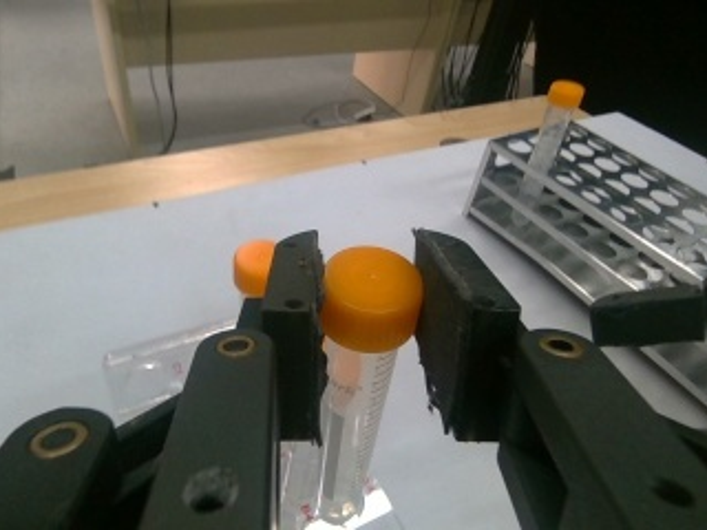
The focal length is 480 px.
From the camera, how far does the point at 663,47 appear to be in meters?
1.15

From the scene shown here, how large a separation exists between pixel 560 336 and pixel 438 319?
21mm

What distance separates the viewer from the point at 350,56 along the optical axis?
2490 millimetres

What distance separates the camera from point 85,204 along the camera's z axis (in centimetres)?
39.5

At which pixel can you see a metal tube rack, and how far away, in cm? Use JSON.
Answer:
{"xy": [624, 226], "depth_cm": 31.6}

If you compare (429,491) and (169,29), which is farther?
(169,29)

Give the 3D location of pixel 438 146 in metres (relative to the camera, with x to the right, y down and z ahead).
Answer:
(0.097, -0.136, 0.560)

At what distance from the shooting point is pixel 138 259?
329mm

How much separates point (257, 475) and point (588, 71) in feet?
5.08

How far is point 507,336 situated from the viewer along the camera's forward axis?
0.08 m

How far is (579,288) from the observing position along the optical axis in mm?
353

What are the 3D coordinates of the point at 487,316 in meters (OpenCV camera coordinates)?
(0.020, 0.008, 0.076)

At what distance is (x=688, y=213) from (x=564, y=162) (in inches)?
3.38

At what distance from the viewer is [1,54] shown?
2.10 metres

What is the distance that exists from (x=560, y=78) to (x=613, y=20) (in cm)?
21.3

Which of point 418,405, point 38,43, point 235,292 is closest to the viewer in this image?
point 418,405

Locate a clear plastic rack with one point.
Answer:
(164, 356)

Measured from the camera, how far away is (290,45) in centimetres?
155.5

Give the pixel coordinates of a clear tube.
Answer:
[372, 297]

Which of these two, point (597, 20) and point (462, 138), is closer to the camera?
point (462, 138)
